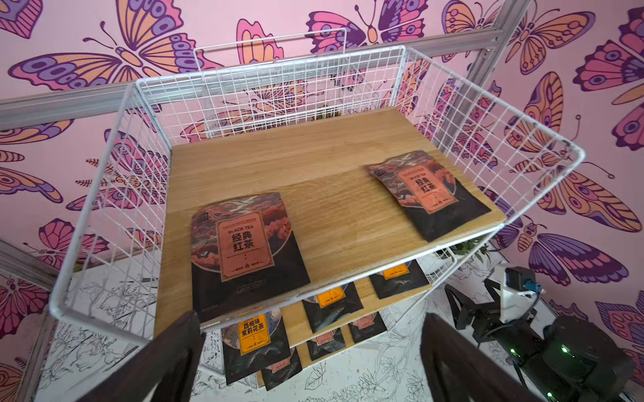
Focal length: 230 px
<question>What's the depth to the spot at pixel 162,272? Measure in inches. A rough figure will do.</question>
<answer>6 inches, roughly.</answer>
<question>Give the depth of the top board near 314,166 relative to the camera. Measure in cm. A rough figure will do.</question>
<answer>It's about 24 centimeters away.</answer>
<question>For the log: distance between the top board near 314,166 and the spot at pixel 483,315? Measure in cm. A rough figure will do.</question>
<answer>That's roughly 41 centimeters.</answer>
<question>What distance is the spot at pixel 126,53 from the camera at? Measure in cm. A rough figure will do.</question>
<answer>It's 36 centimeters away.</answer>
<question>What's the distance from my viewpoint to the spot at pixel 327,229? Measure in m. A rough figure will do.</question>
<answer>I'd say 0.19 meters.</answer>
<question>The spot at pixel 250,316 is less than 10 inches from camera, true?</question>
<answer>Yes.</answer>
